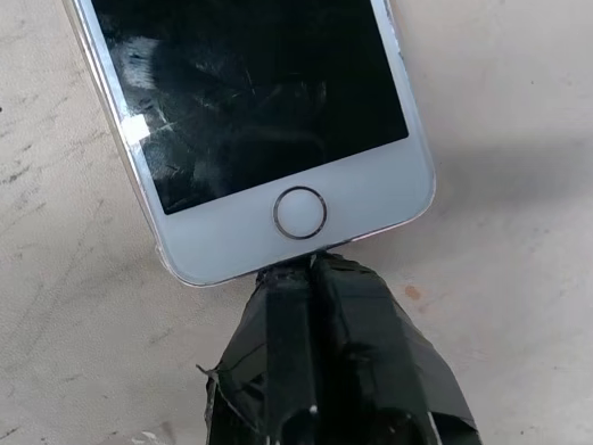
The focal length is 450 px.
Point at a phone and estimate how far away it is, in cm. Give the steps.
Position in the image: (252, 77)
Endpoints: (113, 129), (396, 40)
Size in pixels = √((396 − 113)² + (129 − 40)²) = 297 px
Real size ≈ 5.8 cm
Distance from the camera = focal length × real size ÷ size in pixels = 450 × 5.8 ÷ 297 = 8.8 cm
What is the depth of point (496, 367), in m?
0.12
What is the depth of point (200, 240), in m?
0.09
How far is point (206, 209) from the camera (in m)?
0.09
